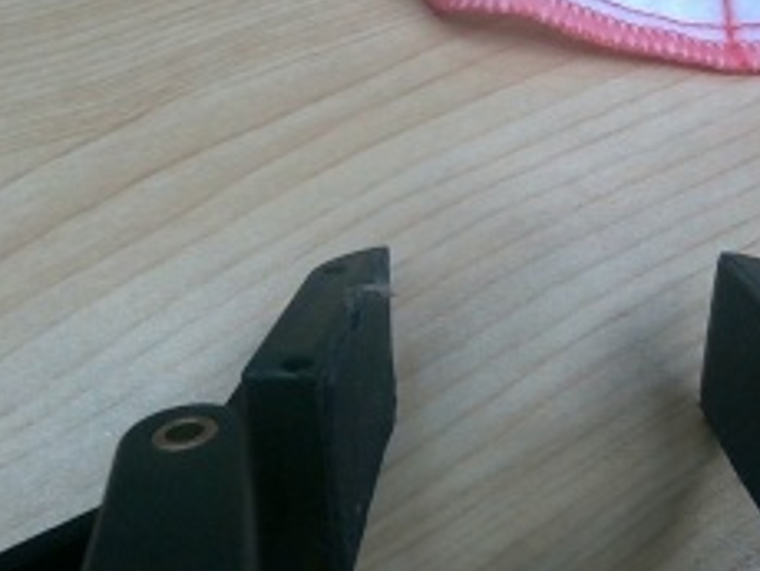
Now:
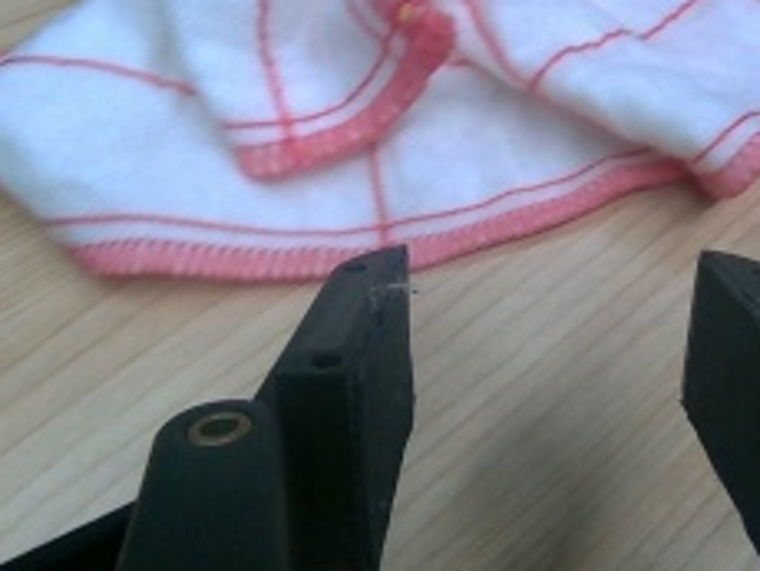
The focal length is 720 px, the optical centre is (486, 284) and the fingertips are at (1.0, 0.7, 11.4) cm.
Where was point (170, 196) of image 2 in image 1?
out of view
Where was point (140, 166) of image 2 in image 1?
out of view
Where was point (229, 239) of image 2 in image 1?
[588, 2]
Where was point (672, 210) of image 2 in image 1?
out of view
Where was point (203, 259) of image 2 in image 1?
[566, 12]
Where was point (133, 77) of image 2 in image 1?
out of view
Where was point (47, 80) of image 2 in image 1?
out of view
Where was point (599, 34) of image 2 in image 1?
out of view
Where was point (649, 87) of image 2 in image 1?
out of view
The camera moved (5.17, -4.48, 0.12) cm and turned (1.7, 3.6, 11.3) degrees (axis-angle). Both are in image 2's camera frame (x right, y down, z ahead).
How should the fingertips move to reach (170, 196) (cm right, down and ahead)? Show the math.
In image 1: out of view, so can't triangulate
Depth by eye ≈ 14.3 cm
Right of the camera = (x - centre x) × depth / focal length = (170 - 486) × 14.3 / 720 = -6.3 cm
Down from the camera = (y - centre y) × depth / focal length = (196 - 284) × 14.3 / 720 = -1.7 cm
Offset = (right, down, depth) - fingertips = (-6.3, -1.7, 14.3) - (1.0, 0.7, 11.4) = (-7.3, -2.4, 2.9) cm
Between the fingers? no
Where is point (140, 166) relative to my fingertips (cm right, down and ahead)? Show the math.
In image 1: out of view, so can't triangulate
Depth by eye ≈ 14.4 cm
Right of the camera = (x - centre x) × depth / focal length = (140 - 486) × 14.4 / 720 = -6.9 cm
Down from the camera = (y - centre y) × depth / focal length = (166 - 284) × 14.4 / 720 = -2.4 cm
Offset = (right, down, depth) - fingertips = (-6.9, -2.4, 14.4) - (1.0, 0.7, 11.4) = (-7.9, -3.1, 3.0) cm
Between the fingers? no
